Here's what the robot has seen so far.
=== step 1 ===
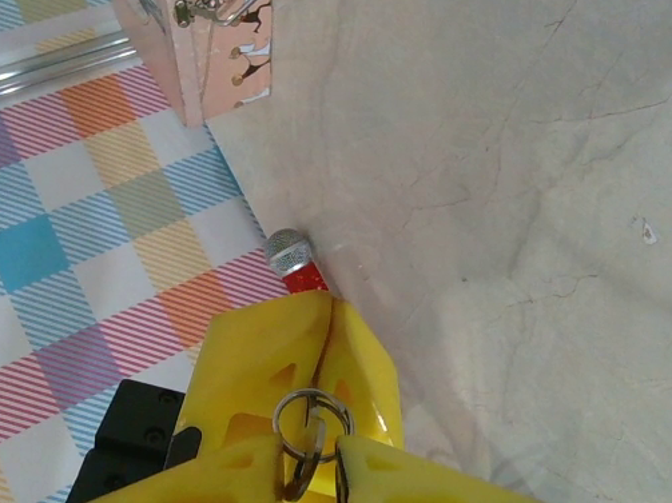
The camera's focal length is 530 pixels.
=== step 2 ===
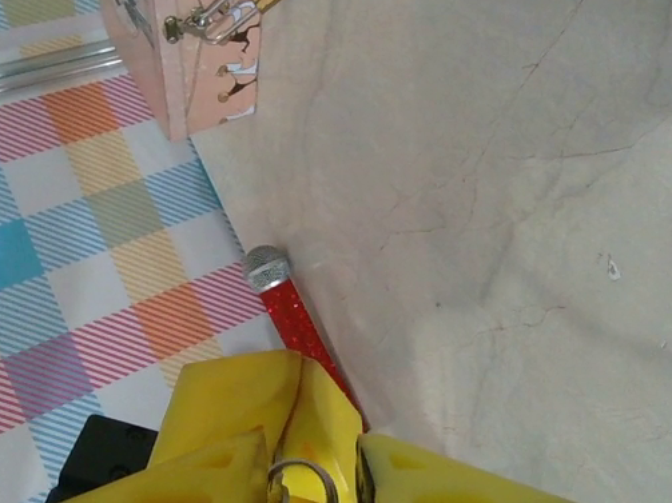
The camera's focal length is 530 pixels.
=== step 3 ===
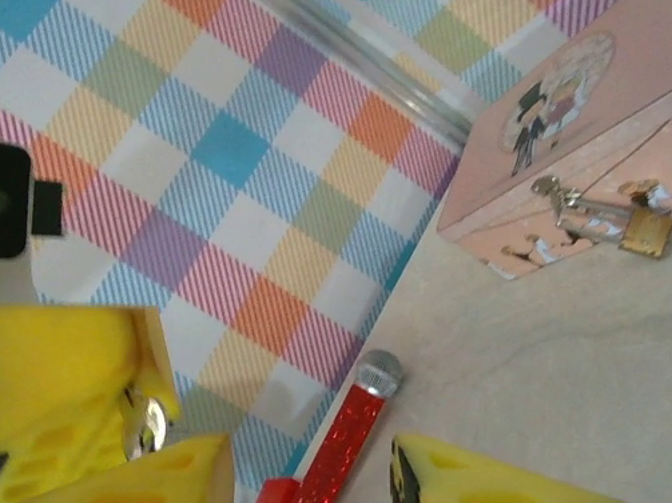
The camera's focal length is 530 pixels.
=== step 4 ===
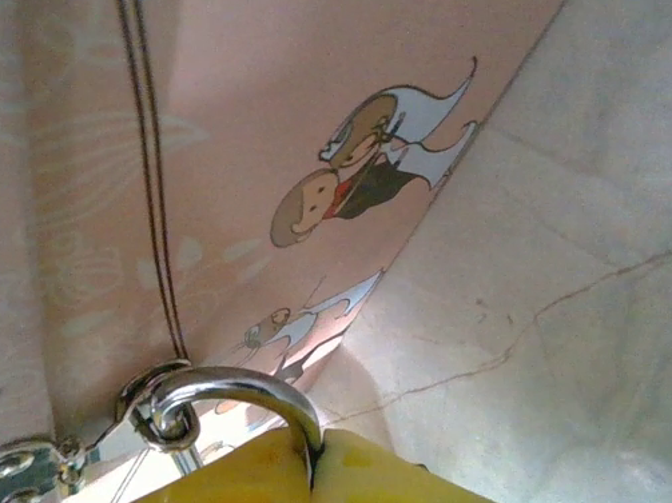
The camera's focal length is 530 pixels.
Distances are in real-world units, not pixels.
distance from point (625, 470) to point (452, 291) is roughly 4.1 cm
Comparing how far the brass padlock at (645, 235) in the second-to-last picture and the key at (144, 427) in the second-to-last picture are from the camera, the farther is the brass padlock.
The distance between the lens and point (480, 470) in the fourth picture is 11.1 cm.
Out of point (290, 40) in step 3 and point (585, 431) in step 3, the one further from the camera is point (290, 40) in step 3.
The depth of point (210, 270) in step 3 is 73.2 cm.
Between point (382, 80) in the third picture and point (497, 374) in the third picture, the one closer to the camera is point (497, 374) in the third picture.
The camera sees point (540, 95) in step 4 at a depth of 8.1 cm.
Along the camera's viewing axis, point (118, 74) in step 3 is 72.2 cm out.
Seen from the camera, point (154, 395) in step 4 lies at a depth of 8.2 cm.
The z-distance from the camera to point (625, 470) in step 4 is 8.7 cm.
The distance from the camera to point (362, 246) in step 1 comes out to 46.3 cm.
